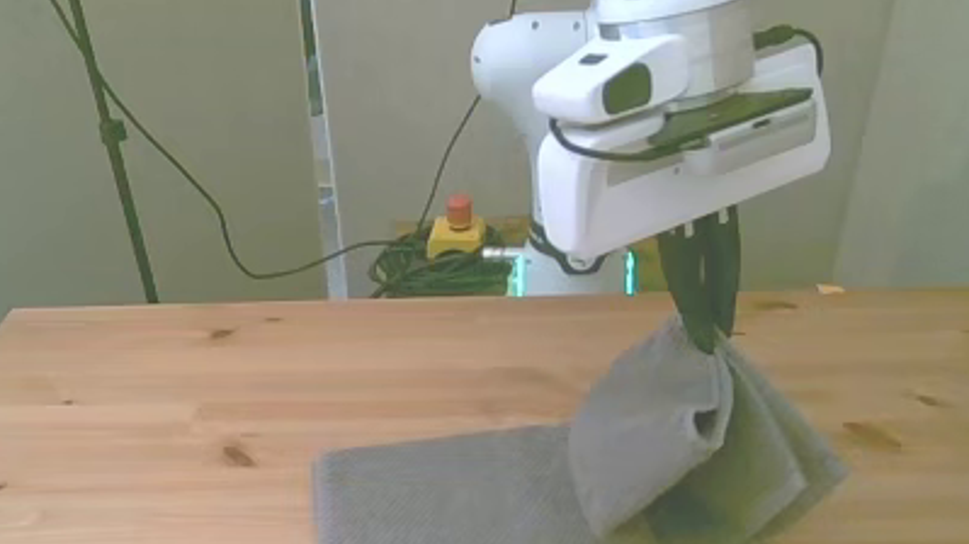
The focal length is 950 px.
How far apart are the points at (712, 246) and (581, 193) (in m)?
0.117
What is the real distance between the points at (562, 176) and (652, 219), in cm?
6.7
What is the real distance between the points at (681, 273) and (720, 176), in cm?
6.6
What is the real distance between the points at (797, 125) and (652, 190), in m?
0.112
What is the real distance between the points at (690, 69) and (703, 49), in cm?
1.2
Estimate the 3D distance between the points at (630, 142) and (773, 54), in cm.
12.7
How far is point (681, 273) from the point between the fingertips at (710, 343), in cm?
6.4
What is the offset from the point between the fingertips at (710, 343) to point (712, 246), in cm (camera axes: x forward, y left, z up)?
-3.9, 1.0, 6.1
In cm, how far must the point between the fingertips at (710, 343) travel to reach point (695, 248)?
7.7
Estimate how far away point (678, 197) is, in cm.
58.1
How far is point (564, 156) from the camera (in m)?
0.548
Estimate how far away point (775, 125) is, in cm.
59.4
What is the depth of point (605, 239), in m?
0.569
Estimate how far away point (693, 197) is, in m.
0.586
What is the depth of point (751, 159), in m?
0.594
